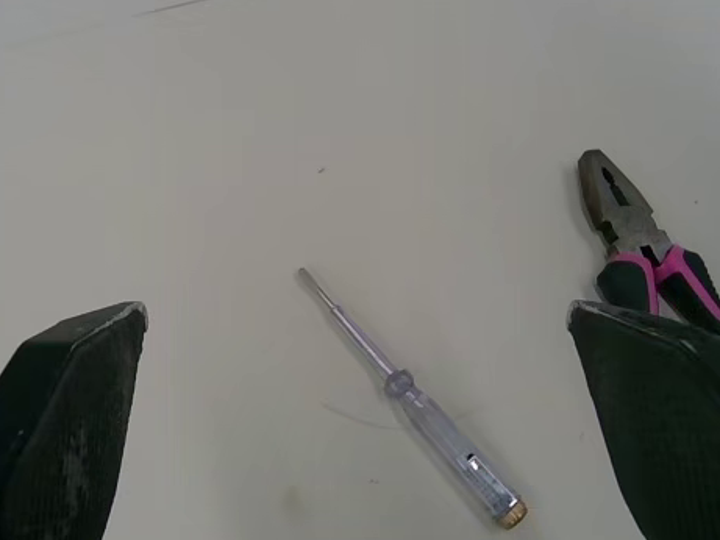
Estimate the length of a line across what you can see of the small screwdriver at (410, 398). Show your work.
Real size ~ 13.5 cm
Edge pixels: (300, 270), (517, 523)
Size in pixels = sqrt((517 - 300)**2 + (523 - 270)**2) = 333 px
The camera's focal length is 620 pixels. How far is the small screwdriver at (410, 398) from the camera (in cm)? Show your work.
Distance from the camera = focal length * real size / size in pixels = 620 * 13.5 / 333 = 25.1 cm
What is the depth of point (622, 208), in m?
0.280
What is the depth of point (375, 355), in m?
0.261
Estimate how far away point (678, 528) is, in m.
0.073
